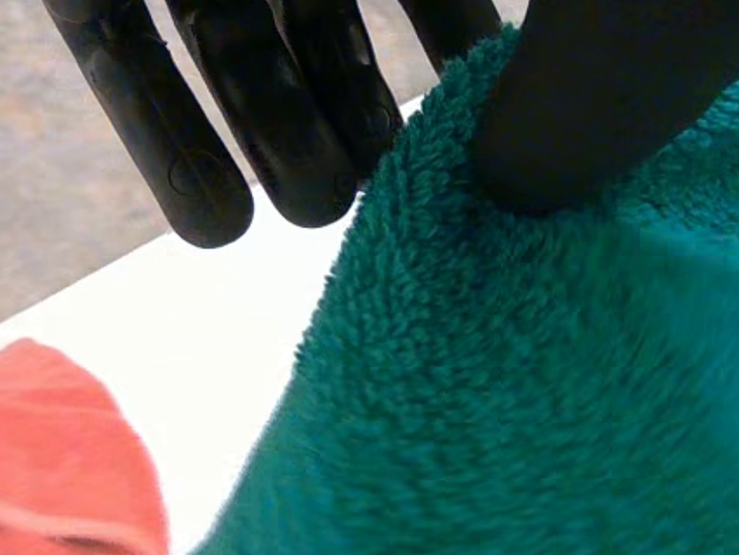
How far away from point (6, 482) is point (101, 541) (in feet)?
0.224

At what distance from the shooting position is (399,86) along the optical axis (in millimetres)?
690

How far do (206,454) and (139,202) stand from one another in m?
0.377

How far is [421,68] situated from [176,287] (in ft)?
1.114

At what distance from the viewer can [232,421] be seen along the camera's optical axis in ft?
1.153

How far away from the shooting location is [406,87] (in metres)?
0.693

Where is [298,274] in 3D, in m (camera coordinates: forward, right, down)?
(0.461, -0.047, -0.003)

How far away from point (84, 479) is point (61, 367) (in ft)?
0.441

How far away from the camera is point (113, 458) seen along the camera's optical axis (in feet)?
1.097

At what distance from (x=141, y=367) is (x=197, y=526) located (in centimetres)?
16.8

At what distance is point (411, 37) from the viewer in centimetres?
67.6

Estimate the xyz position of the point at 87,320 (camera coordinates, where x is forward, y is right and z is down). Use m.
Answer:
(0.558, -0.226, 0.034)

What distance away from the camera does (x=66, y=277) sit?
654mm

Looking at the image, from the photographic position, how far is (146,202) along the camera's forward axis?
0.653 m

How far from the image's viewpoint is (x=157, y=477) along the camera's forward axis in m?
0.331

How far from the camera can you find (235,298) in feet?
1.539

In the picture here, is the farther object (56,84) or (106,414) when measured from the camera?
(56,84)

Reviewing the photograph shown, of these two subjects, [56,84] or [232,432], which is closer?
[232,432]

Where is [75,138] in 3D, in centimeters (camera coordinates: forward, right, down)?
(61.2, -26.3, -12.5)

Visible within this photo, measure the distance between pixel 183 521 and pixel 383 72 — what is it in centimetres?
49.8
